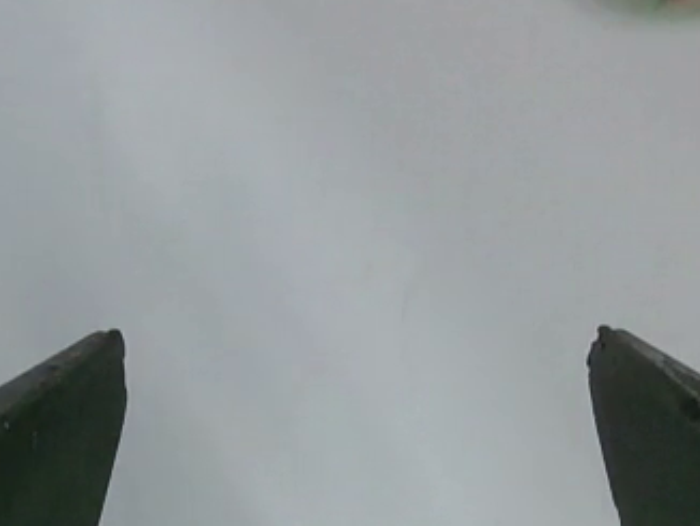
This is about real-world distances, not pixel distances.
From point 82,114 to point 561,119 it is 25.4 cm.
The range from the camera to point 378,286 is 41.1 cm.
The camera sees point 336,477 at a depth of 41.8 cm.
